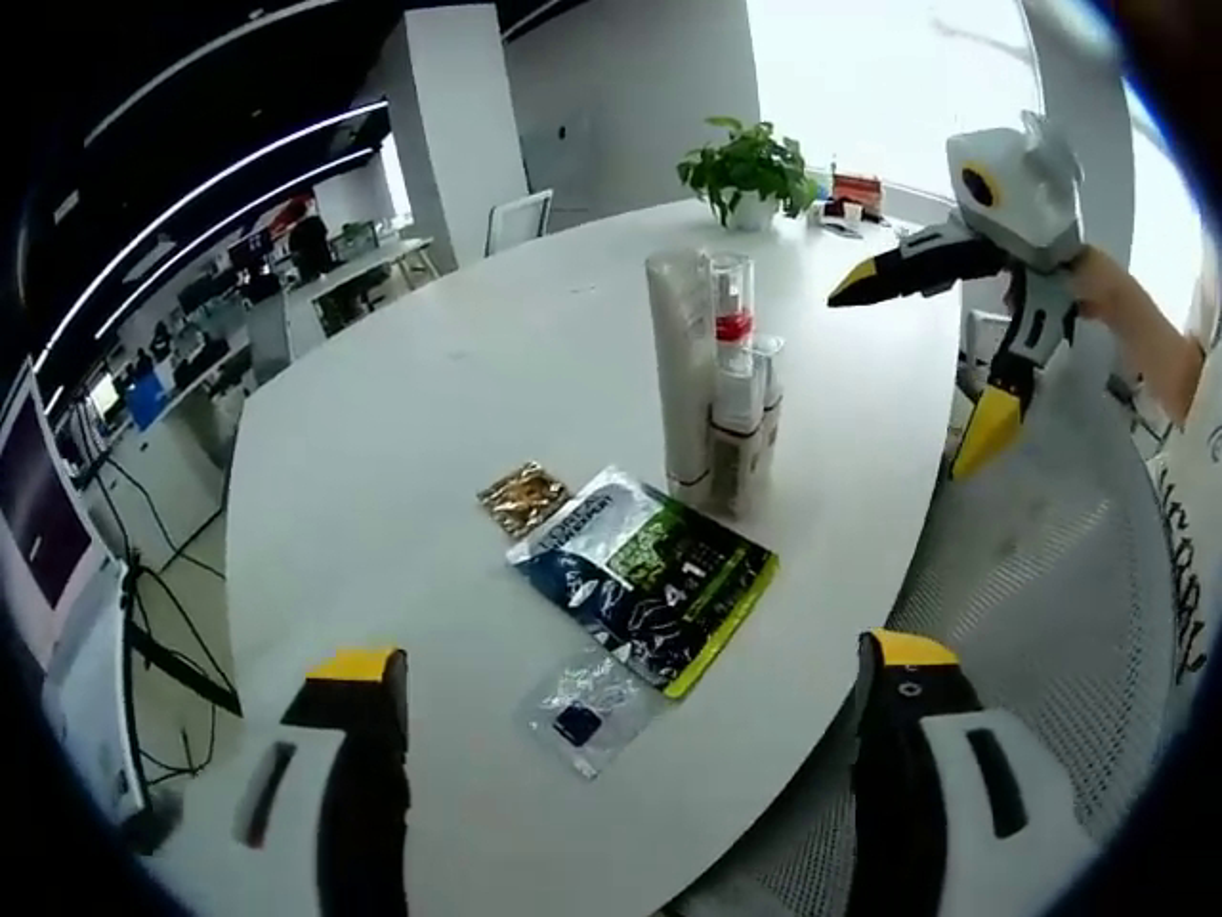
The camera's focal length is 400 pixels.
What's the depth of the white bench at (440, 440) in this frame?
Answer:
16.0 inches
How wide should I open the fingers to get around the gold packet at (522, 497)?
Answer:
2.4 inches
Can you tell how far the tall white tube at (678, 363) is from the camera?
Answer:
8.2 inches
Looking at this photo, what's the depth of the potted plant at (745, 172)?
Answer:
31.1 inches
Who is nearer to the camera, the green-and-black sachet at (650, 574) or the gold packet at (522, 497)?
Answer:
the green-and-black sachet
